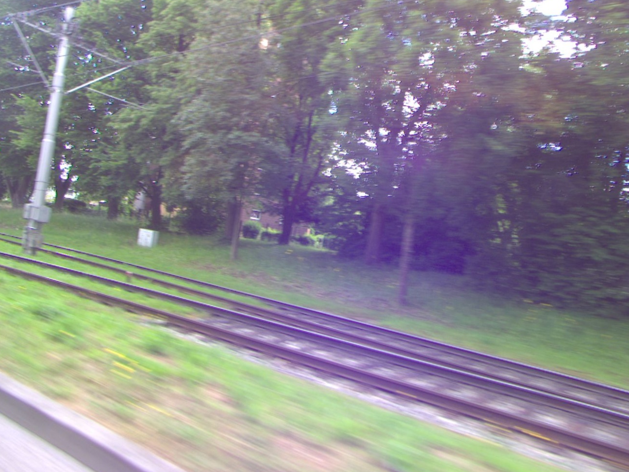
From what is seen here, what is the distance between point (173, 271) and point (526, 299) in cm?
1241

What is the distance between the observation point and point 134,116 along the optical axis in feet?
80.1

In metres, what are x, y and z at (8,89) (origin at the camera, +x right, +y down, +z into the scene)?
(-19.19, -8.96, 32.53)

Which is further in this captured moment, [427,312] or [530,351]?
[427,312]

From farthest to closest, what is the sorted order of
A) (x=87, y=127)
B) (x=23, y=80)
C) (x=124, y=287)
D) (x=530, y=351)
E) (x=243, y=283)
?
1. (x=23, y=80)
2. (x=87, y=127)
3. (x=243, y=283)
4. (x=124, y=287)
5. (x=530, y=351)

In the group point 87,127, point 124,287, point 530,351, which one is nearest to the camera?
point 530,351

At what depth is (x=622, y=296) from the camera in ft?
43.1

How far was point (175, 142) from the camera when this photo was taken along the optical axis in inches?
985

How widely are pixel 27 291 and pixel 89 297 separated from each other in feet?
3.88

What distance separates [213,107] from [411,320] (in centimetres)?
1164

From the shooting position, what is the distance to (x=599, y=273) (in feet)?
44.7

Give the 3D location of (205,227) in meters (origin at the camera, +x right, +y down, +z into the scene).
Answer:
(-7.27, -0.56, 33.40)

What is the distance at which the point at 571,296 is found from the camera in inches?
566

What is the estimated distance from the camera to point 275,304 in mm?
12963

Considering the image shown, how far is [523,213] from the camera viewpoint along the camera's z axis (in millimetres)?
16180

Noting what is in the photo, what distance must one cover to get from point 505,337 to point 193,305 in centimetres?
738

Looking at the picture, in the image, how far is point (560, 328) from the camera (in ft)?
42.3

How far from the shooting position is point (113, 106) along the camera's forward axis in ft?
95.4

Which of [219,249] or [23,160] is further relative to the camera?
[23,160]

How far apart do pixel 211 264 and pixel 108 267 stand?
187 inches

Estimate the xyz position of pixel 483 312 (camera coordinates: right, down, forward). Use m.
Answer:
(5.04, 2.21, 13.88)

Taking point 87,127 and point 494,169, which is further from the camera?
point 87,127

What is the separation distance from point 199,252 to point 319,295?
347 inches
